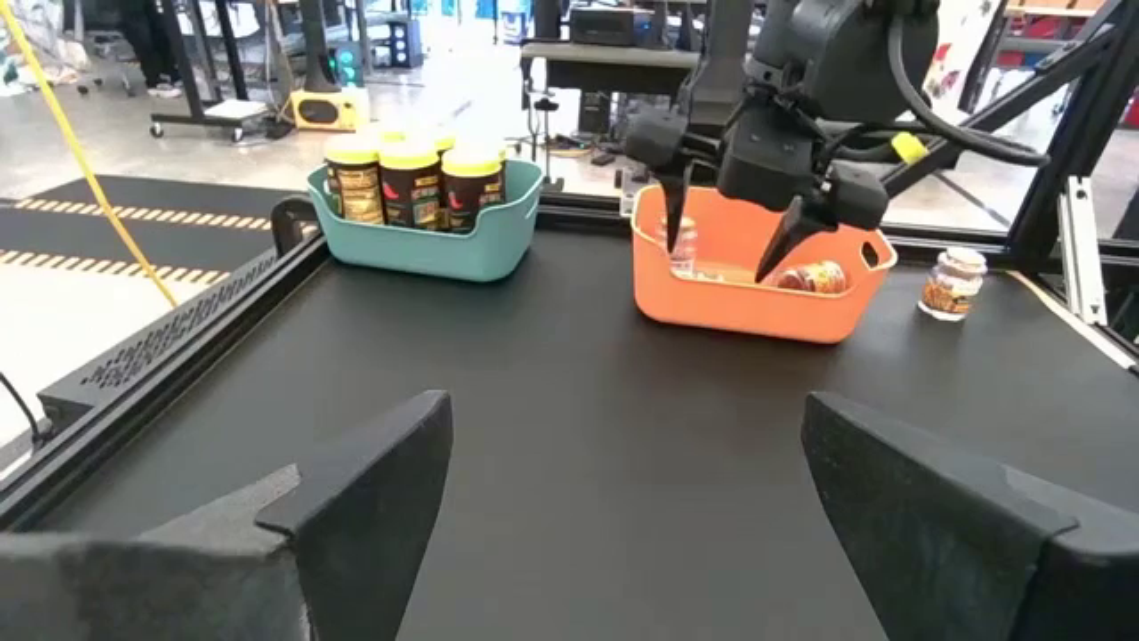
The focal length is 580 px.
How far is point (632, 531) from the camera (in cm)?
31.0
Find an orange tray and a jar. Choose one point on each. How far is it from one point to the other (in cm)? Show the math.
Orange tray: at (750, 308), depth ≈ 46.1 cm
Jar: at (951, 287), depth ≈ 50.7 cm
Gap across the image ≈ 19.5 cm
Depth gap = 50.7 − 46.1 = 4.6 cm
Total distance = √(gap across the image² + depth gap²) = √(19.5² + 4.6²) = 20.0 cm
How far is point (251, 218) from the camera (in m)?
2.683
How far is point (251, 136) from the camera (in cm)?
374.6
